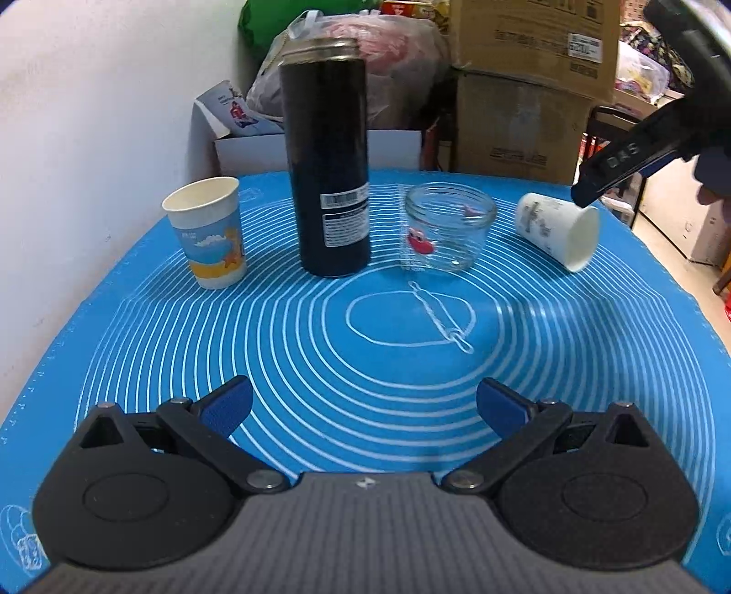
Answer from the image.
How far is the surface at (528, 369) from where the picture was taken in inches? 8.3
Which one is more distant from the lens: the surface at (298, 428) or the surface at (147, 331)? surface at (147, 331)
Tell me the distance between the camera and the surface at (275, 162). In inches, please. 21.0
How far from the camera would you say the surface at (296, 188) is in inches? 10.1
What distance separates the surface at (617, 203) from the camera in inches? 23.5
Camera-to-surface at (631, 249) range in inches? 13.4
